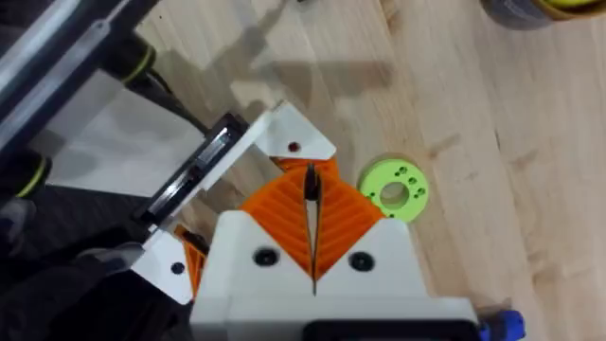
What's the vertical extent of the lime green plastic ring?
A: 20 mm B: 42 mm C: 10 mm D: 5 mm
A: 20 mm
